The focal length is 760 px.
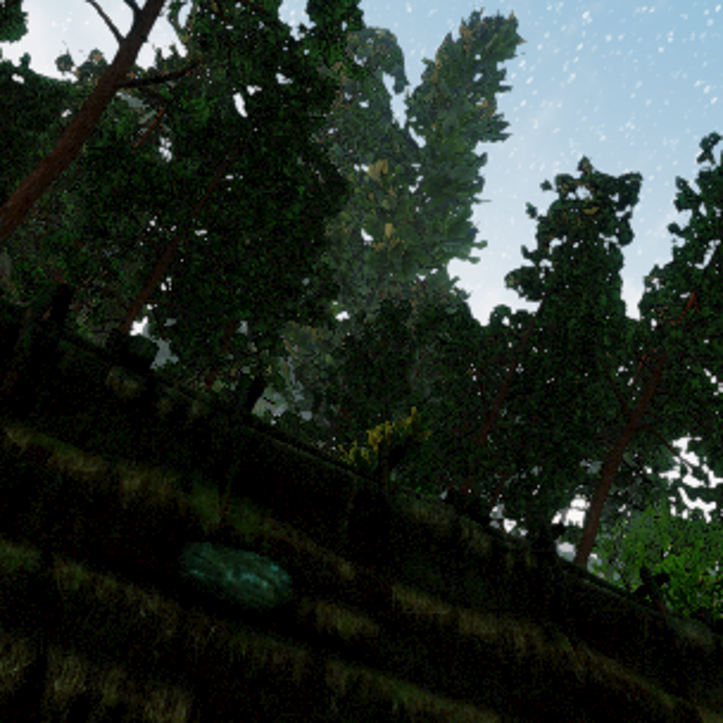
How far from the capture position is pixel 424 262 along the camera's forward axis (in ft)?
262

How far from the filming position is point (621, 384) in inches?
2039

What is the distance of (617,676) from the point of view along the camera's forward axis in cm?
768

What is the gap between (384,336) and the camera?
4958 centimetres

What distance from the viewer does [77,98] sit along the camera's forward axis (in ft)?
172

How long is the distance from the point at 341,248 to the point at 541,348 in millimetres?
32018

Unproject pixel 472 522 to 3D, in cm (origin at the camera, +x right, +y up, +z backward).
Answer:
(125, -179, -822)

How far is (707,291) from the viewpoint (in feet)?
149

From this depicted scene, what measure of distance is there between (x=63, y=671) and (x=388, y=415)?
4388 centimetres

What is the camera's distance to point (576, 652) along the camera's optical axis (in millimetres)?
7601

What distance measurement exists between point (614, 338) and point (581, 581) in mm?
42032

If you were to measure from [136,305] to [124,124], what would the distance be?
12.2 metres

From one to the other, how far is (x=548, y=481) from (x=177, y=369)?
20.5 meters

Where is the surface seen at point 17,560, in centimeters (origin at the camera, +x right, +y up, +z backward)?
(-233, -139, -538)

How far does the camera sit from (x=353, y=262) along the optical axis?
77306mm

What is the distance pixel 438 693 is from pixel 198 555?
2.38 meters

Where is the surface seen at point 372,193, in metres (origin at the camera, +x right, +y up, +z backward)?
(1.49, 16.27, -76.96)

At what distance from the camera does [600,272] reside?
47.8m
